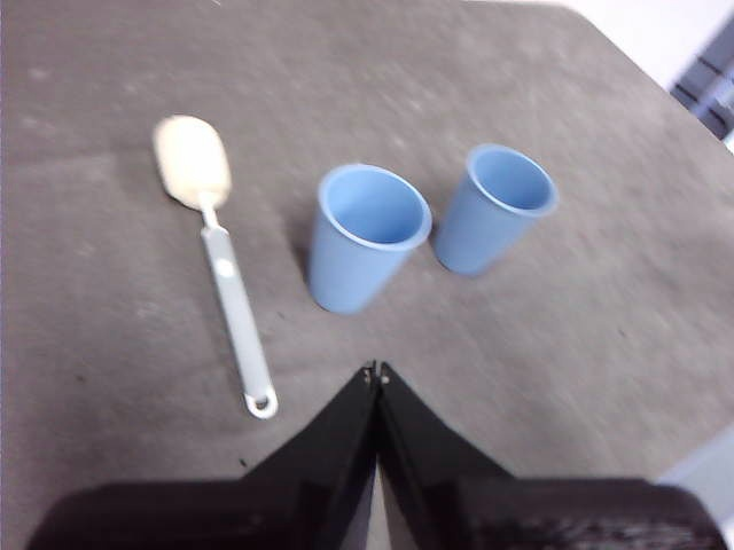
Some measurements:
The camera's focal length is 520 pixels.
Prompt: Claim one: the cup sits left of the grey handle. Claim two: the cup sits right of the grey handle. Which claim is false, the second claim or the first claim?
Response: the first claim

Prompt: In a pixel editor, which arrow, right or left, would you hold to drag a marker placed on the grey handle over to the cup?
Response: right

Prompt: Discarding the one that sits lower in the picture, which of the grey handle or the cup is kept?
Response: the cup

